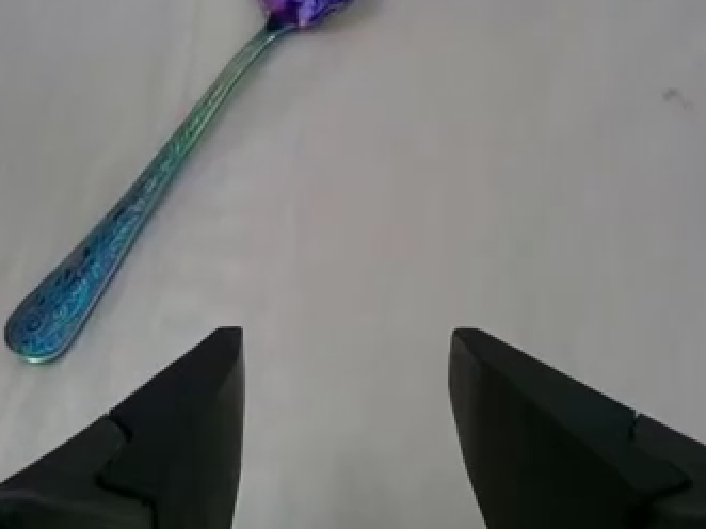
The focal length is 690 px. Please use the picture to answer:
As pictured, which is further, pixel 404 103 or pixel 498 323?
pixel 404 103

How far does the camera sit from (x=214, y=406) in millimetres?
79

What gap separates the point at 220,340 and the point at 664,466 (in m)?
0.059

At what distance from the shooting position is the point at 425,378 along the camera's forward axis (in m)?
0.199

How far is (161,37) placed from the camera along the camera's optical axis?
243 millimetres

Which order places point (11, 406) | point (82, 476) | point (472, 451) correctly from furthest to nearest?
point (11, 406), point (472, 451), point (82, 476)

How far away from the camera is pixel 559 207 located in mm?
223

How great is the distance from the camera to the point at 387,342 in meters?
0.203

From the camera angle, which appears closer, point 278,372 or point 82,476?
point 82,476

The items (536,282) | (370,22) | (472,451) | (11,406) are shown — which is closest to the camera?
(472,451)

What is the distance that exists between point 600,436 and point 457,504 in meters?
0.121

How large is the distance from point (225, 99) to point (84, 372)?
102mm

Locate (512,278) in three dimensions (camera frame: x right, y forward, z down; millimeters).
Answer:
(47, 213, 4)

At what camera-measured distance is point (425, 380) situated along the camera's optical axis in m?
0.199

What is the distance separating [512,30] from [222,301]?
14.2 cm

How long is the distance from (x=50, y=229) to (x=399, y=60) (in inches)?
5.17

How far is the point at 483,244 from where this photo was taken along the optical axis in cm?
21.6

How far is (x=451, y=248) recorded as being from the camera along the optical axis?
21.5 cm

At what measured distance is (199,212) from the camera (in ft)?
0.708

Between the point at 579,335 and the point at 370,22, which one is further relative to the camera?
the point at 370,22

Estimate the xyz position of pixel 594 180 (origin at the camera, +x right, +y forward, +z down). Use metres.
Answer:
(0.076, 0.227, -0.027)

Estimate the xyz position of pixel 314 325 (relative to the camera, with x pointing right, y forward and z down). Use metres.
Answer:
(-0.012, 0.203, 0.018)

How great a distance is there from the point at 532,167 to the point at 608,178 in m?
0.024
